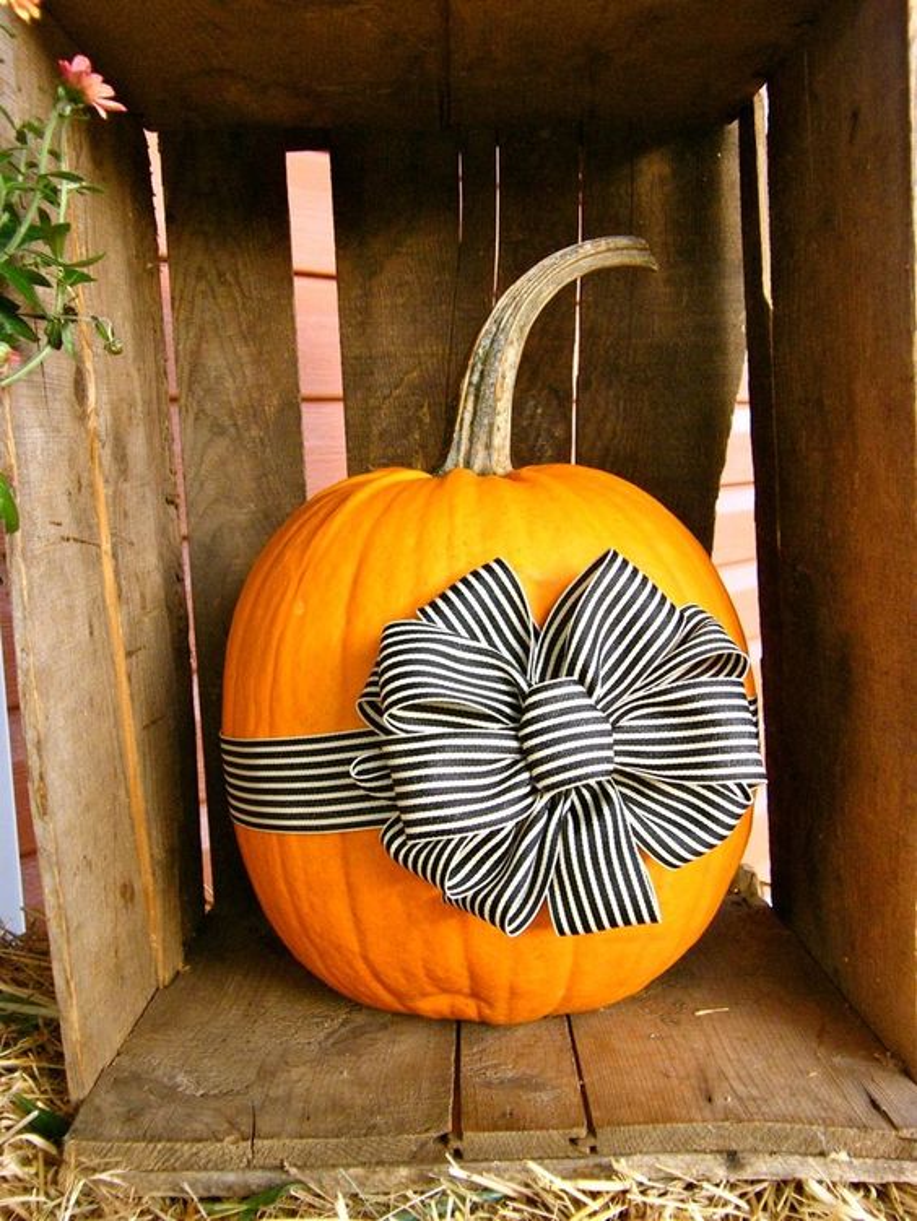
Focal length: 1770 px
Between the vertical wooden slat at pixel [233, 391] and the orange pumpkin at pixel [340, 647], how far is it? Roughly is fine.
24 centimetres
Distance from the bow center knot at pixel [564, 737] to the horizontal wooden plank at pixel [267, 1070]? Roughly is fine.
21 centimetres
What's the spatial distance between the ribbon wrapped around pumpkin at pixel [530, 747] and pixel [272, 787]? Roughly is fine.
14 centimetres
